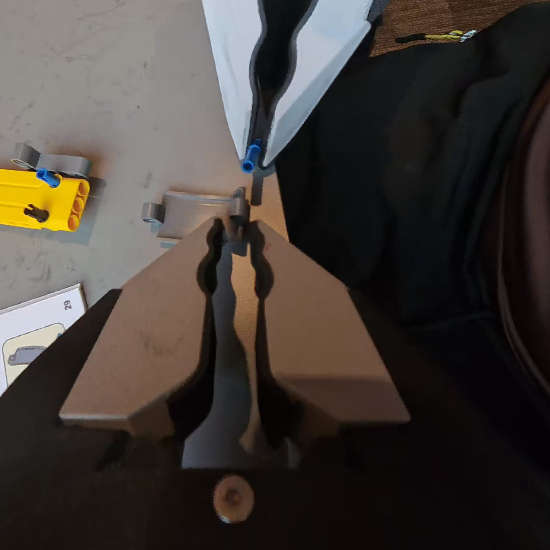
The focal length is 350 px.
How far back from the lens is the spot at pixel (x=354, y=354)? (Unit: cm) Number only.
8.0
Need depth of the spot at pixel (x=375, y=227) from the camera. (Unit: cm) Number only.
27.0
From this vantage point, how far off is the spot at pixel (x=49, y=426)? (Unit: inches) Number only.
2.4
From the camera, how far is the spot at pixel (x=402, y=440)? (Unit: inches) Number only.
2.6
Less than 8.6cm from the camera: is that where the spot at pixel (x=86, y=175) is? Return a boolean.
False
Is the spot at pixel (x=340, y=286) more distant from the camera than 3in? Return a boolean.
True
